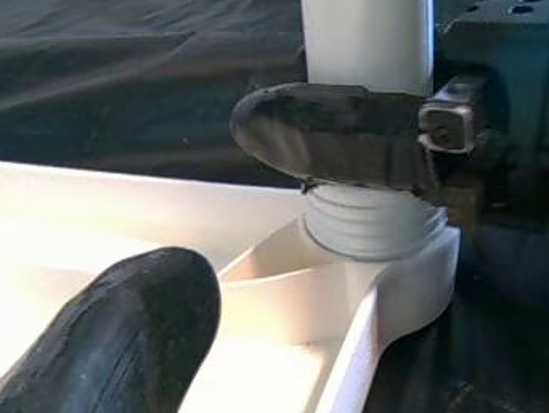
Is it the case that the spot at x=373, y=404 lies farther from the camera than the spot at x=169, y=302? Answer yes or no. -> Yes
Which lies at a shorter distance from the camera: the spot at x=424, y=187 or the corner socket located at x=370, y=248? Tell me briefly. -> The spot at x=424, y=187, I think.
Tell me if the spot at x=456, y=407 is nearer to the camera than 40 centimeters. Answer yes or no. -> Yes
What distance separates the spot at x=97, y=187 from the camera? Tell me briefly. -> Close to 24.1 centimeters.
